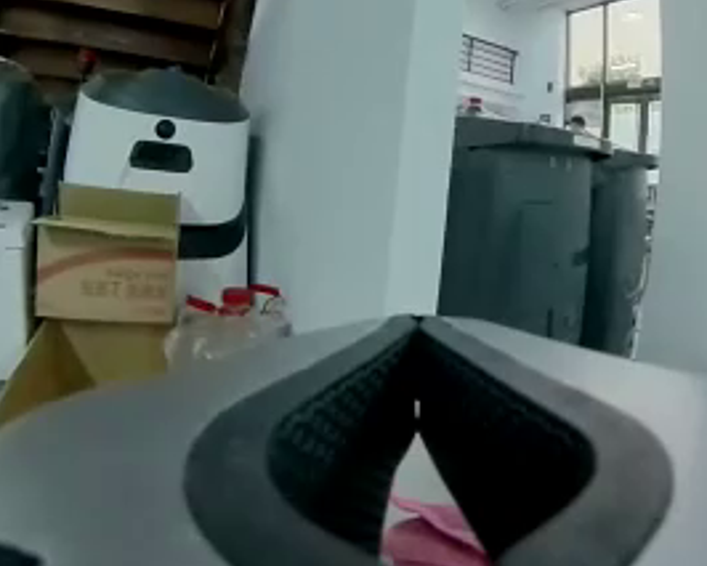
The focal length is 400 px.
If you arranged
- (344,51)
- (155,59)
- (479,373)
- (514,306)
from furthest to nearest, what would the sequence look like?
(155,59) → (514,306) → (344,51) → (479,373)

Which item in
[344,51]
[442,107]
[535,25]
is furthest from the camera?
[535,25]

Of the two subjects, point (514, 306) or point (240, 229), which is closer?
point (514, 306)

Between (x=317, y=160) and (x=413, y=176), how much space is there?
35.5cm

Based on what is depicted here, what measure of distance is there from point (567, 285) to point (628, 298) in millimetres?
538

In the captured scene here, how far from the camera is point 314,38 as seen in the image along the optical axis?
88.0 cm

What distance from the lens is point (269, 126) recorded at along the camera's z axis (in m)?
1.303

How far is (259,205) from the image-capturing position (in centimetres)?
141.7

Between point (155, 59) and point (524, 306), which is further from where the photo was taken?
point (155, 59)

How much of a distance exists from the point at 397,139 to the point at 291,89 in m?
0.669

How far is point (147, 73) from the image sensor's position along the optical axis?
0.962 metres

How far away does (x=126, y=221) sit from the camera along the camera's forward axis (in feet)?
3.062

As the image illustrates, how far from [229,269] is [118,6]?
55.09 inches

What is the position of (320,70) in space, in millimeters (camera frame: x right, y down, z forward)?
(-90, -477, 835)

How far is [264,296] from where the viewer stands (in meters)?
1.038

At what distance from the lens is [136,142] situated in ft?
3.162

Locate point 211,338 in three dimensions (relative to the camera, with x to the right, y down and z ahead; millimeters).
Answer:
(-305, 130, 912)

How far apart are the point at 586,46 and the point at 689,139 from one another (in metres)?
6.703

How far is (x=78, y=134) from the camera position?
3.173ft

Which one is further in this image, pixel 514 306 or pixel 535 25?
pixel 535 25

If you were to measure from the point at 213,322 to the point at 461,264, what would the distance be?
0.554 meters

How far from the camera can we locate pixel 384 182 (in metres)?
0.586

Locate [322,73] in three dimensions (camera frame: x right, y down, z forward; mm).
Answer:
(-82, -465, 826)
